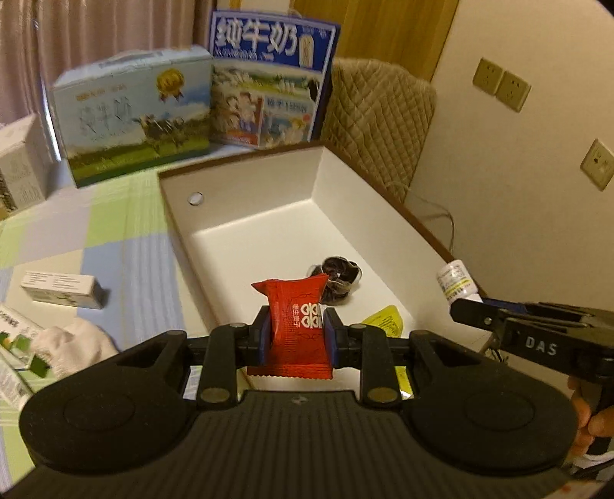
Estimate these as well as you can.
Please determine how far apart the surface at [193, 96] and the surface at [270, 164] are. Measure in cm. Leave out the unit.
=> 20.1
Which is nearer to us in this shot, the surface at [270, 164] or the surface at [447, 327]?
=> surface at [447, 327]
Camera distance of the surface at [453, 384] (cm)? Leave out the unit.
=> 5.9
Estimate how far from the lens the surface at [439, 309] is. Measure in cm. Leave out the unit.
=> 31.6
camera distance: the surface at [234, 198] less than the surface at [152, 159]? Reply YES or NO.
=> YES
